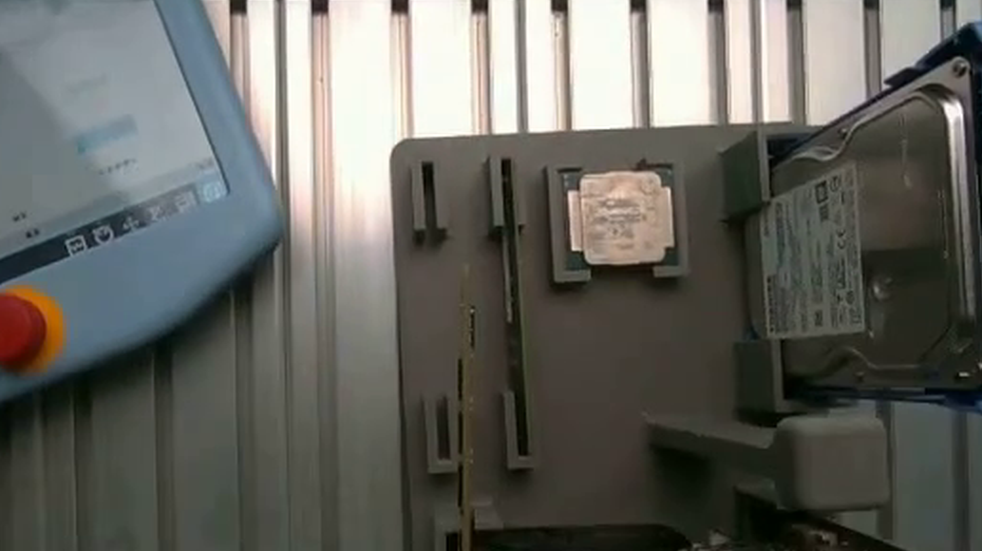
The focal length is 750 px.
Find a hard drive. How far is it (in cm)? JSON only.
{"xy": [889, 238], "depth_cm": 25.1}
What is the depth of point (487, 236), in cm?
36.1
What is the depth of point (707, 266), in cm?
36.4
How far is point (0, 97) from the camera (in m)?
0.332
